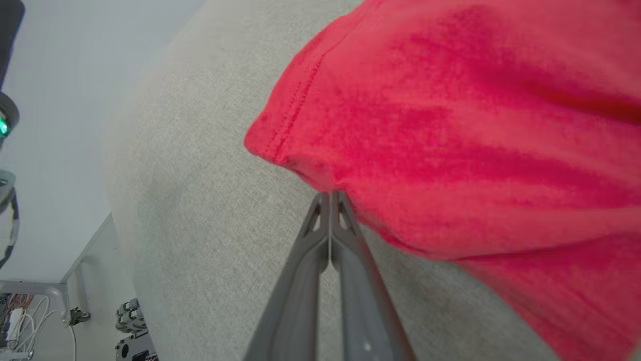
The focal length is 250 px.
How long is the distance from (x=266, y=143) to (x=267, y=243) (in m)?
0.065

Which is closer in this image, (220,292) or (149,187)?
(220,292)

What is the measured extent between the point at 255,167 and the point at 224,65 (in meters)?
0.175

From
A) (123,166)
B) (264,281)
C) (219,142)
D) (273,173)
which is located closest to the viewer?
(264,281)

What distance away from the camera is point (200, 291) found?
180 millimetres

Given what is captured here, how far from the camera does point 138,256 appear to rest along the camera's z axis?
0.783ft

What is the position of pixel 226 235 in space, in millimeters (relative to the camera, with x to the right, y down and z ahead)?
(-69, 41, 185)

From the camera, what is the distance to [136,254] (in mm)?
243

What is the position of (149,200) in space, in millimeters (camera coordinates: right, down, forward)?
(-180, 22, 260)

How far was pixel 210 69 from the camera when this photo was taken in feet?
1.024

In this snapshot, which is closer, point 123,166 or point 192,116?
point 192,116

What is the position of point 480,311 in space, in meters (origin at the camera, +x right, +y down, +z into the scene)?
(0.067, 0.055, 0.102)

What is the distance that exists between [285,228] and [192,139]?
0.167 m

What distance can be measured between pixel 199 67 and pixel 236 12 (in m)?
0.114

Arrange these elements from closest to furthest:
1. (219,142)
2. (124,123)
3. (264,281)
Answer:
(264,281)
(219,142)
(124,123)

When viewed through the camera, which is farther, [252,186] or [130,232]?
[130,232]

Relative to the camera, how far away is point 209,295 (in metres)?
0.174

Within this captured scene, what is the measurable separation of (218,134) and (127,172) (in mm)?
168

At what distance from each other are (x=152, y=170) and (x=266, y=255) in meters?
0.203

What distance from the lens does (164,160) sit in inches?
10.73

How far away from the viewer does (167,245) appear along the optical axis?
21.7cm

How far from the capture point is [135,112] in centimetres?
38.0

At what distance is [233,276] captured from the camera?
16.8cm
